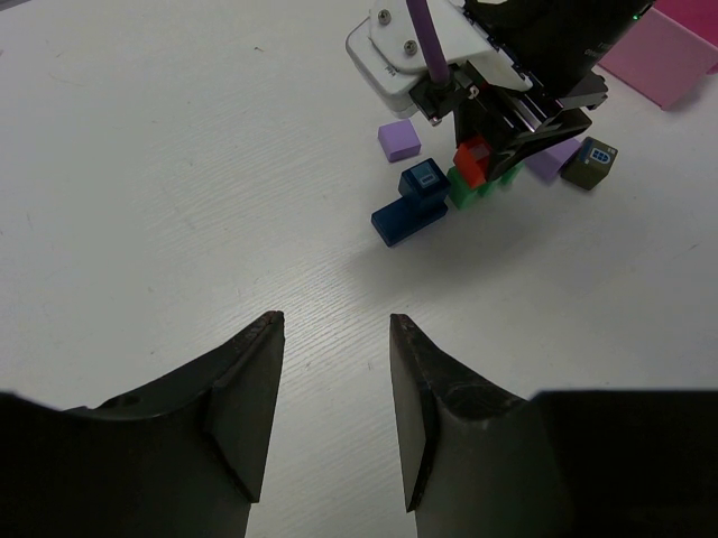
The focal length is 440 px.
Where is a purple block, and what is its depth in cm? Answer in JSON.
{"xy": [399, 140], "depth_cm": 39.2}
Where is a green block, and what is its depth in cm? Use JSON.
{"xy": [462, 195], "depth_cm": 37.0}
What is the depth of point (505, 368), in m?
0.348
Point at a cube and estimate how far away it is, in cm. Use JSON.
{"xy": [595, 159], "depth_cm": 37.1}
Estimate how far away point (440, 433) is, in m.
0.071
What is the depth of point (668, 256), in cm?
37.8
